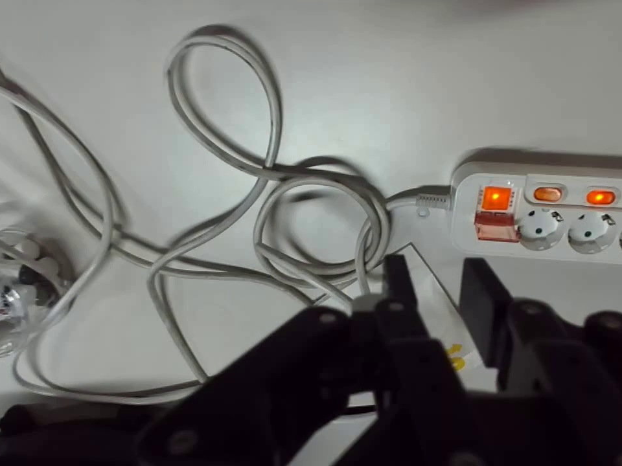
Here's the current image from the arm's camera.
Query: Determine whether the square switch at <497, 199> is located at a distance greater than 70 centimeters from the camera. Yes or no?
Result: No
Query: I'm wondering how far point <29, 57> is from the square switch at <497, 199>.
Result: The vector from the square switch at <497, 199> to point <29, 57> has a length of 42.6 centimeters.
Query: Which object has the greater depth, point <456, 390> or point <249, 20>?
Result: As for point <456, 390> and point <249, 20>, the farther away is point <249, 20>.
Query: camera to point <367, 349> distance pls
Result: Along the camera's viewing axis, point <367, 349> is 11.9 centimeters out.
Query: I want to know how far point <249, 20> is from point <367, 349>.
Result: A straight line from point <249, 20> to point <367, 349> would be 35.2 centimeters long.
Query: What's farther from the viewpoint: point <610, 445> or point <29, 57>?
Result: Ranking point <610, 445> and point <29, 57> by depth, the farther comes out as point <29, 57>.
